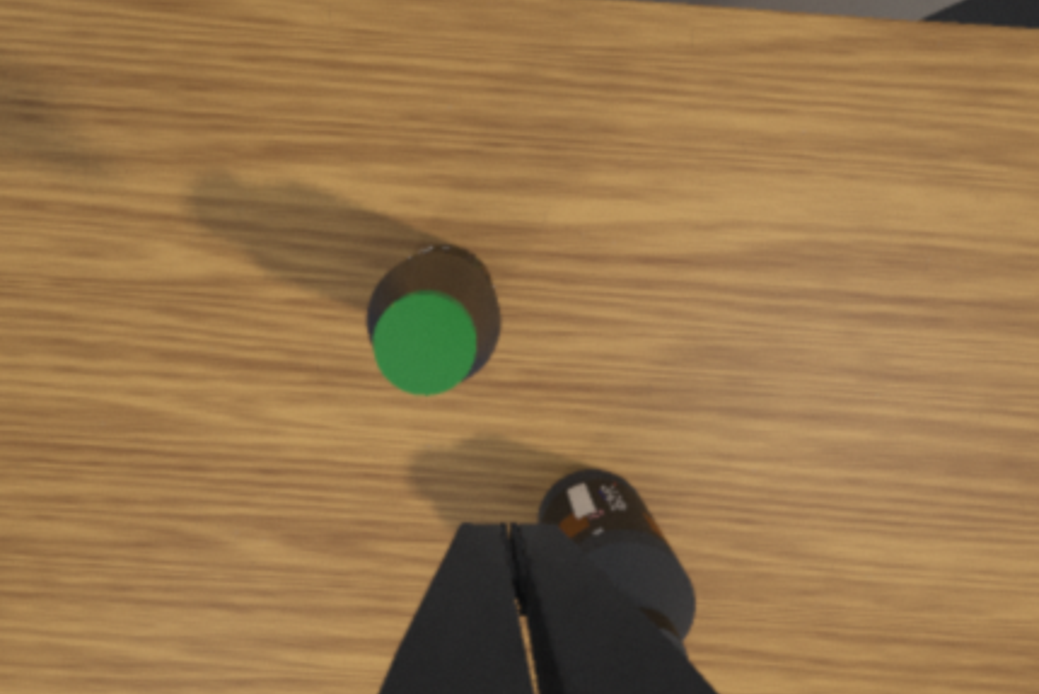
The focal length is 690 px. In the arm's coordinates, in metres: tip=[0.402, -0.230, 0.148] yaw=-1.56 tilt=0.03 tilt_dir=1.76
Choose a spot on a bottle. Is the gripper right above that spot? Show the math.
Bottle: pixel (433, 325)
Going straight down, the gripper lands at: (488, 360)
Offset right in the image ≈ -0.018 m
Offset up in the image ≈ 0.019 m
Image right, in the arm's axes = (cos(yaw), sin(yaw)) = (cos(-1.56), sin(-1.56)) = (0.011, -1.000)
Image up, in the arm's axes = (-sin(yaw), cos(yaw)) = (1.000, 0.011)
Move = offset right * image right + offset up * image up = -0.018 * (0.011, -1.000) + 0.019 * (1.000, 0.011) = (0.019, 0.018) m
Target = tip + move = (0.402, -0.230) + (0.019, 0.018) = (0.421, -0.212) m
Length of the move = sqrt(0.019^2 + 0.018^2) = 0.026 m
Lined up (within 0.02 m)? 0.026 >= 0.02, so no
